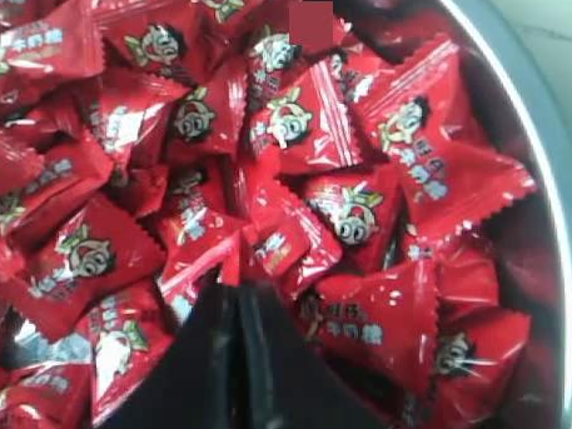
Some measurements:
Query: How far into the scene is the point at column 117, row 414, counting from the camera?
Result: 7.4 centimeters
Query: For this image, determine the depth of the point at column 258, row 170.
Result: 16.8 centimeters
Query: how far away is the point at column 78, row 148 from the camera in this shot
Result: 16.9 centimeters
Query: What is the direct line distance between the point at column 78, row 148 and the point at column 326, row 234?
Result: 7.3 centimeters
